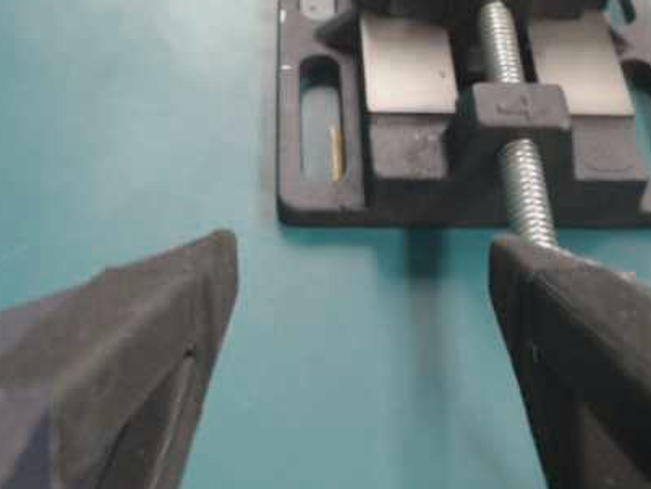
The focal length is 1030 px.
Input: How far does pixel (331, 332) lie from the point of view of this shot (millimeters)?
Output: 351 mm
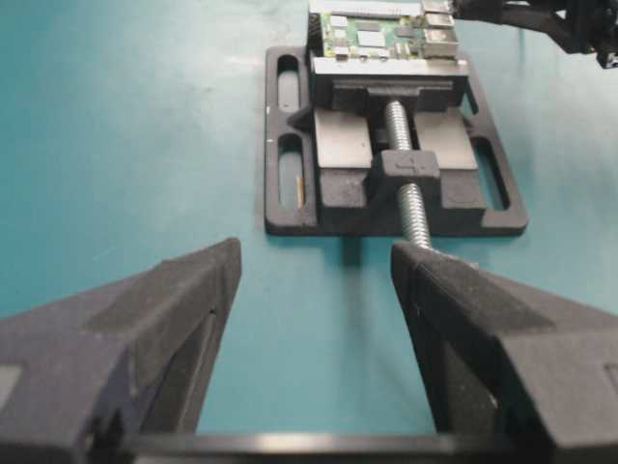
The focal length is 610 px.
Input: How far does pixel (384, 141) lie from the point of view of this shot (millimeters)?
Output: 405 mm
